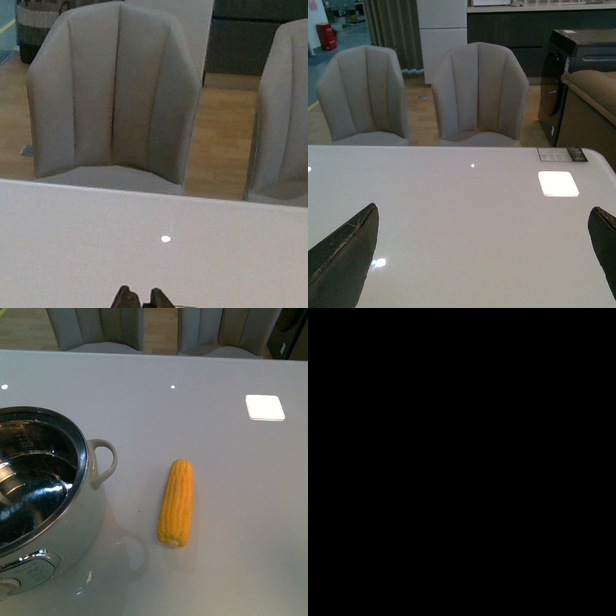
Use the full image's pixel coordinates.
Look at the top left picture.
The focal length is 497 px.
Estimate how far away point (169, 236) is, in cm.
73.2
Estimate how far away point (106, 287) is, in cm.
63.5
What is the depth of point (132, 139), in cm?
145.4
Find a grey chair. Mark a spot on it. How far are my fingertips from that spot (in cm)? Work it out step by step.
Where the fingertips would meet: at (138, 303), depth ~ 10.2 cm
Grey chair: at (113, 98), depth ~ 142.5 cm
Forward = object depth - fingertip depth = 142.5 - 10.2 = 132.3 cm
Right of the fingertips ~ 4.6 cm
Down from the fingertips ~ -31.0 cm
Distance = sqrt(forward**2 + right**2 + down**2) = sqrt(132.3**2 + 4.6**2 + (-31.0)**2) = 136.0 cm
